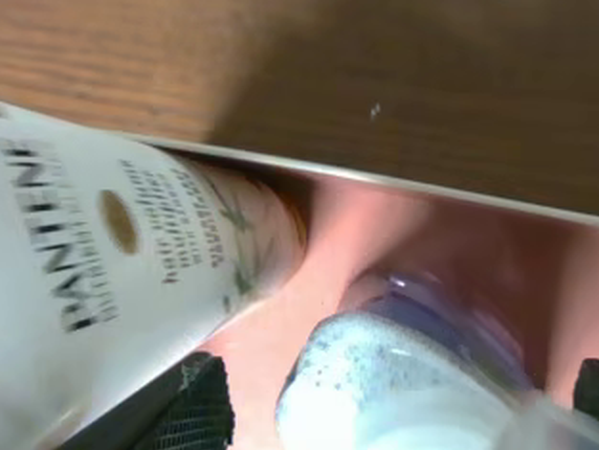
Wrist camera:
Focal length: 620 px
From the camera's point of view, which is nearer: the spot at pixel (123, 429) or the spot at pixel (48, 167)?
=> the spot at pixel (123, 429)
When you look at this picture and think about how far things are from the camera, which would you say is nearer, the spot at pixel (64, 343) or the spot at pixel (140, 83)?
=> the spot at pixel (64, 343)
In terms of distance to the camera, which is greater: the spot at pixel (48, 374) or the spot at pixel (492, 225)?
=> the spot at pixel (492, 225)
